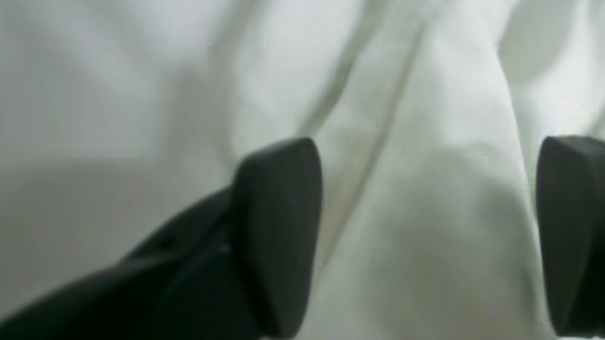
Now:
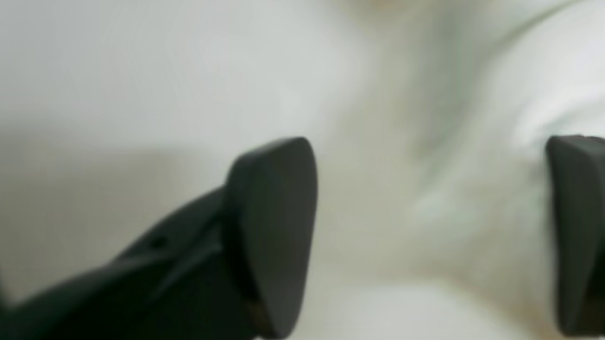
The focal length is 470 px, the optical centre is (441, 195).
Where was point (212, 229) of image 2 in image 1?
on the gripper
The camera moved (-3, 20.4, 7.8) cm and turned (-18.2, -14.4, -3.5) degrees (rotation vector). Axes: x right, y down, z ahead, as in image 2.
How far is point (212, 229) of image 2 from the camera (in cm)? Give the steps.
Same point in image 1: it moves with the camera, so can't triangulate
Estimated depth ≈ 8.2 cm
